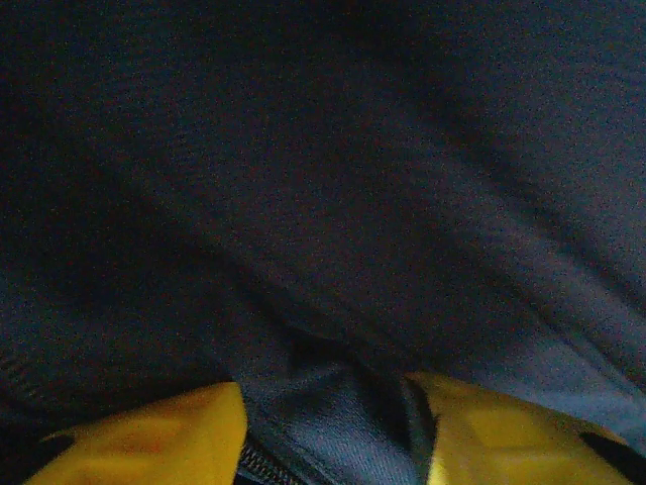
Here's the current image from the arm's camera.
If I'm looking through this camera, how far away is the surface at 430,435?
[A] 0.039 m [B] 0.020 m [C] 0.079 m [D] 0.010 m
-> C
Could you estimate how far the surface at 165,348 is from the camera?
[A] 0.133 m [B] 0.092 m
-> B
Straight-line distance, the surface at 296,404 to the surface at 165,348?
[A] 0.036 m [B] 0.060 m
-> A
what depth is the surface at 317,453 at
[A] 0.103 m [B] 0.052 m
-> A
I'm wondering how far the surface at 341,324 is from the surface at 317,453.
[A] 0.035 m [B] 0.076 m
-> A
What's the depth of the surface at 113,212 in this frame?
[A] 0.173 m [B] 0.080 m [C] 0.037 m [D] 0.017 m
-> B
